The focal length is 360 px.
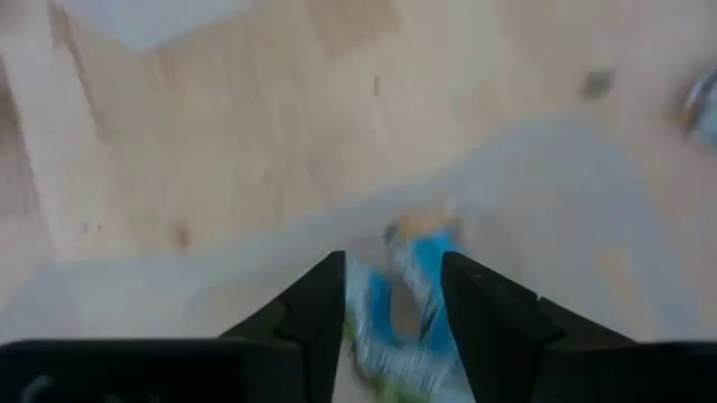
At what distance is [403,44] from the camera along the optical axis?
205mm

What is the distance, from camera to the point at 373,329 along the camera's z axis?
17.1 cm

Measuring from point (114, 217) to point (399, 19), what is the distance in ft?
0.65

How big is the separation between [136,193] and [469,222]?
0.18 metres

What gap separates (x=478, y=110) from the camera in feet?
0.64

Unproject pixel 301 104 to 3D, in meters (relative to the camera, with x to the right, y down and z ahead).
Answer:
(-0.034, -0.055, 0.204)

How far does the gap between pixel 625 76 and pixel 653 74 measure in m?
0.01

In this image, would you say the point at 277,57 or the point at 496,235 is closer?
the point at 496,235

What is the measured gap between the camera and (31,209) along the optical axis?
20.7cm

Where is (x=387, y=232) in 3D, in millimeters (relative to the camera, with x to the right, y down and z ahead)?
(13, 15, 186)

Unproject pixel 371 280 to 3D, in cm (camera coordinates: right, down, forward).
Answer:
(0.5, 3.8, 17.7)

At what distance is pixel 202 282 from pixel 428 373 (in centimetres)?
12.2

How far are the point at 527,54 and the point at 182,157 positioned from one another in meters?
0.20

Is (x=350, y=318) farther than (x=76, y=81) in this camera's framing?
No

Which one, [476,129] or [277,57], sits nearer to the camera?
[476,129]

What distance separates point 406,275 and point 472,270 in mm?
88

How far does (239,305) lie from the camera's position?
186mm

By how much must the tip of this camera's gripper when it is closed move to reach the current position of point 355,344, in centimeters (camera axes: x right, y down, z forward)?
(-1.3, 4.9, 6.3)

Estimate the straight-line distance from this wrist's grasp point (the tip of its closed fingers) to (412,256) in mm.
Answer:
70

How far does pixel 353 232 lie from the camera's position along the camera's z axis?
0.616ft

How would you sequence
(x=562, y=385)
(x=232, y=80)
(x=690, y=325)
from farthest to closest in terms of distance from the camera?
1. (x=232, y=80)
2. (x=690, y=325)
3. (x=562, y=385)

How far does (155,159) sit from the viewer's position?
20.6cm

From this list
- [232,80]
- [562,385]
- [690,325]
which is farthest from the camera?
[232,80]

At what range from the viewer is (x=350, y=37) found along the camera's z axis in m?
0.21

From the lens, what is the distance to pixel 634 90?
0.616ft

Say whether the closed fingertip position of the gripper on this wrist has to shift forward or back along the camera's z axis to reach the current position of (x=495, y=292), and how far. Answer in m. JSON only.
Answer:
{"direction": "back", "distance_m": 0.033}

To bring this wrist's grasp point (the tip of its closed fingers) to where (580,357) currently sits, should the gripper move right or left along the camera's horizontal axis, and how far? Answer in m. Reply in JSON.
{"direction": "right", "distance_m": 0.020}
